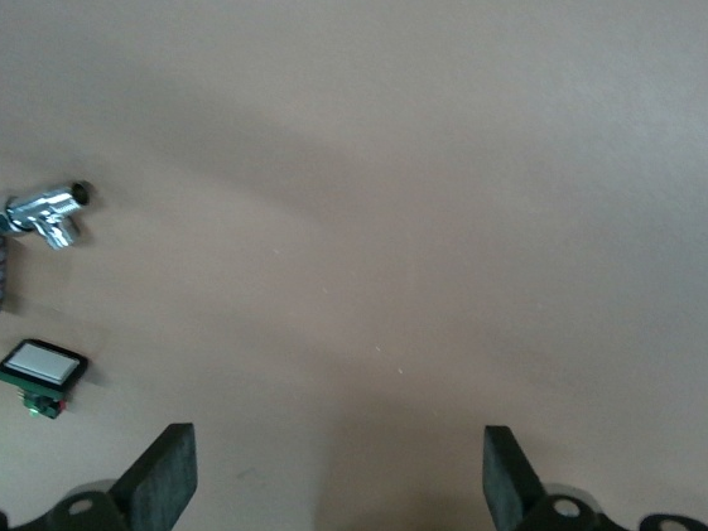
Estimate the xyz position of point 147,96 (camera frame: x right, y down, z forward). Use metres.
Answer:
(-0.122, -0.099, 0.291)

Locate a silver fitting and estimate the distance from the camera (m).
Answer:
(44, 212), 0.308 m

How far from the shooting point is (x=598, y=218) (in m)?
0.30

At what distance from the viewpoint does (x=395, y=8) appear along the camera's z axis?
10.18 inches

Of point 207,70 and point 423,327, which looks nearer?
point 207,70

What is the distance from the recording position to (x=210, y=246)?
32.9 centimetres

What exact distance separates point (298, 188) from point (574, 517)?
0.802 ft

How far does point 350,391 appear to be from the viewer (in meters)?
0.37

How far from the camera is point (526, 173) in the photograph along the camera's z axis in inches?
11.40

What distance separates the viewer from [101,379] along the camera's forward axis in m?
0.39

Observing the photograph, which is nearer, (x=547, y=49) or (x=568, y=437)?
(x=547, y=49)

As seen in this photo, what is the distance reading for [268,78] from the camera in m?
0.28

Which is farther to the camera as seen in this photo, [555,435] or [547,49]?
[555,435]

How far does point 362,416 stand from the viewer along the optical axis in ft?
1.25

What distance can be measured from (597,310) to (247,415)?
0.27 m

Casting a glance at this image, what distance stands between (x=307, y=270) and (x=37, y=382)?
0.21 meters

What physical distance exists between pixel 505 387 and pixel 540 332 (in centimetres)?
5.3

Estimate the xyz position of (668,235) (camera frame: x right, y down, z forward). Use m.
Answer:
(0.197, -0.019, 0.298)
